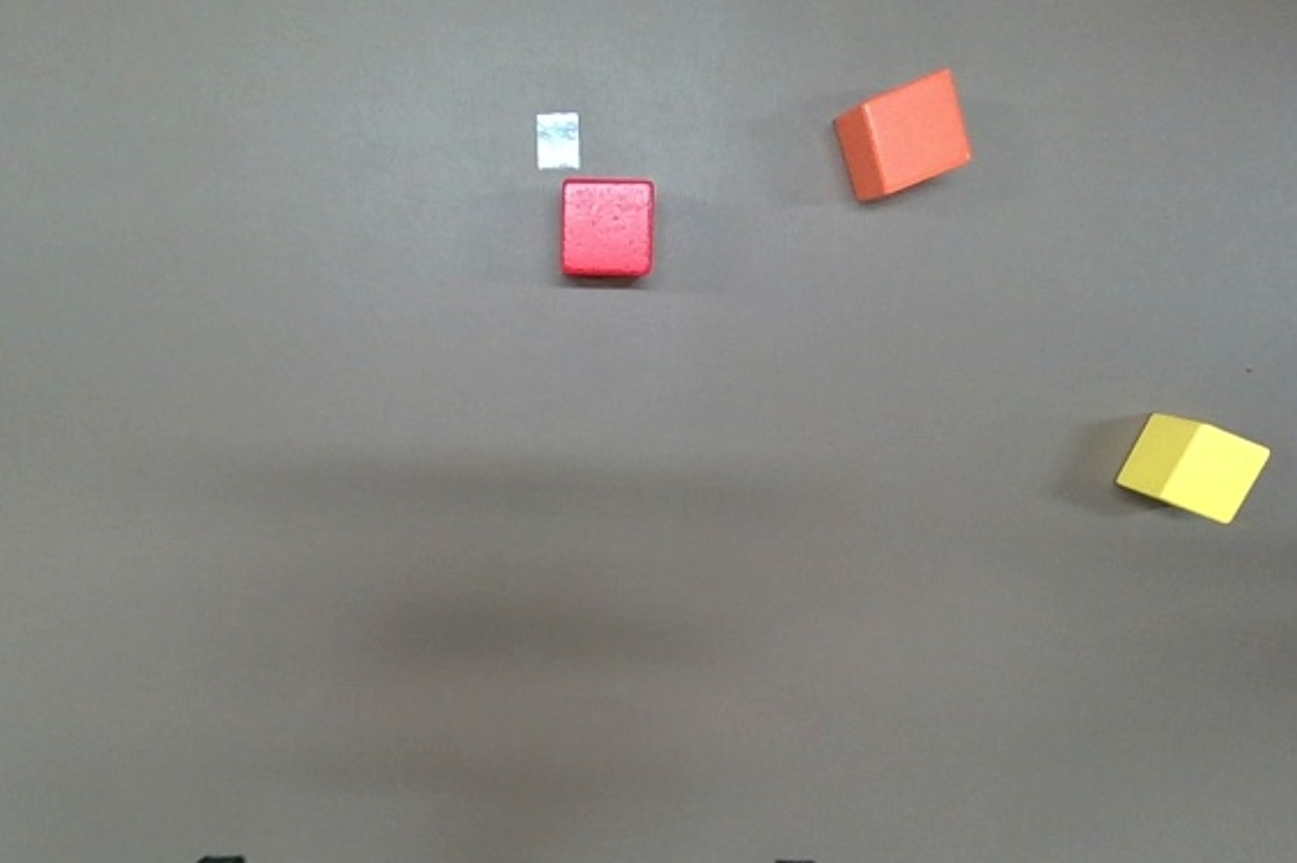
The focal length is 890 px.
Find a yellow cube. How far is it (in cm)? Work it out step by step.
Position in the image: (1197, 467)
Edge pixels: (1178, 505), (1208, 425)
Size in pixels = sqrt((1208 - 1178)^2 + (505 - 425)^2) = 85 px
Actual size ≈ 4.9 cm
Distance = focal length * actual size / size in pixels = 890 * 4.9 / 85 = 51.3 cm
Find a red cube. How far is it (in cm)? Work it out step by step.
Position in the image: (604, 212)
Edge pixels: (608, 180), (608, 276)
Size in pixels = 276 - 180 = 96 px
Actual size ≈ 5.0 cm
Distance = focal length * actual size / size in pixels = 890 * 5.0 / 96 = 46.4 cm
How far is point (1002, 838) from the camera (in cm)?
65.2
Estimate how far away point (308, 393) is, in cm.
55.0
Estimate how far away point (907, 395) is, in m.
0.555
